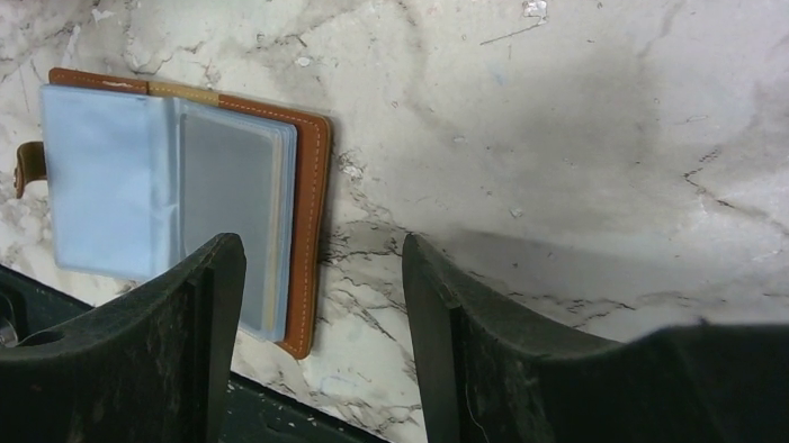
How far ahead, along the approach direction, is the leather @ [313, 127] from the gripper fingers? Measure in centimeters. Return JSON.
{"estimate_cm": 4.8}

